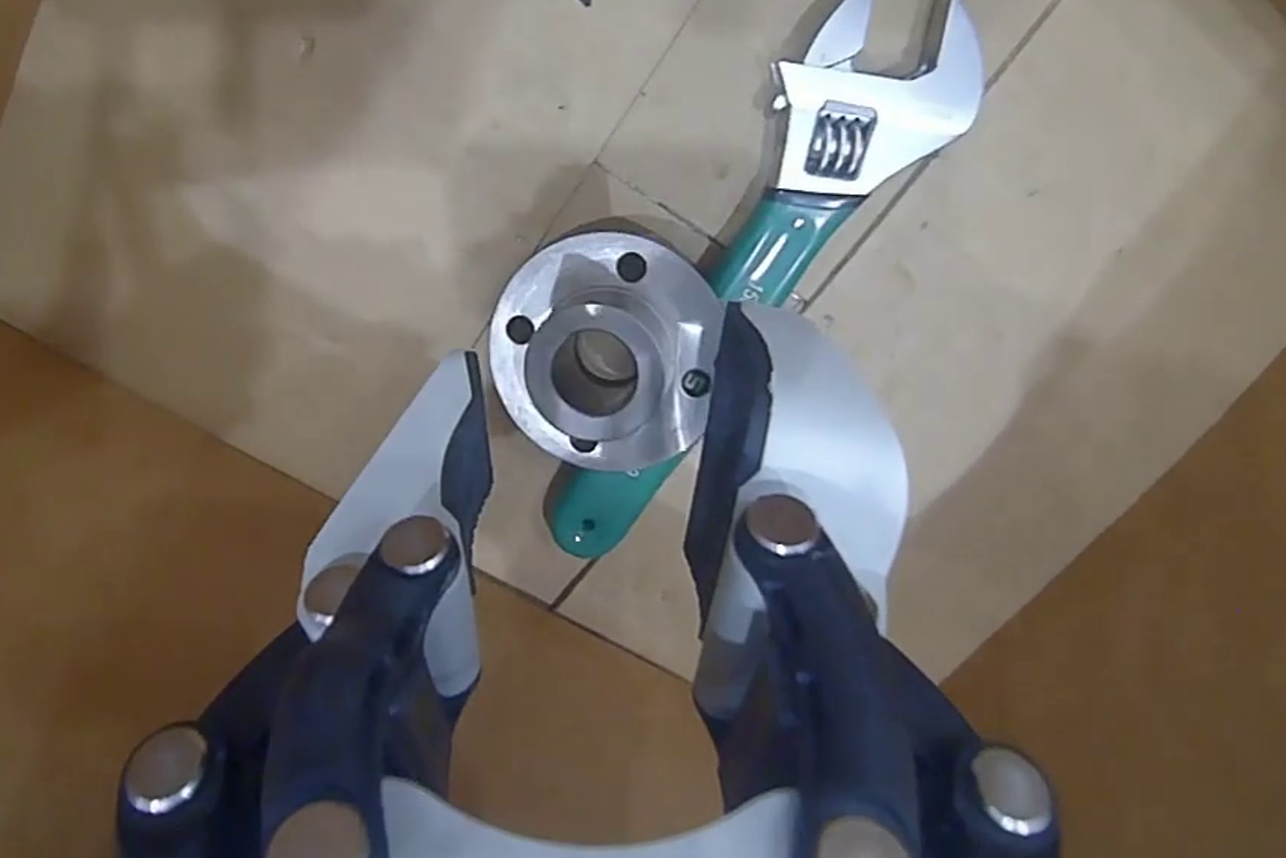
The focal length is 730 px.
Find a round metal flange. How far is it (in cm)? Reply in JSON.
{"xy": [605, 352], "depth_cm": 16.7}
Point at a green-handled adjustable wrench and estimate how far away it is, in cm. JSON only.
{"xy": [835, 145], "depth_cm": 15.5}
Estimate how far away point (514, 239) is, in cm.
17.0
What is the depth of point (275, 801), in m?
0.062
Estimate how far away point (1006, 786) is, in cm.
6.6
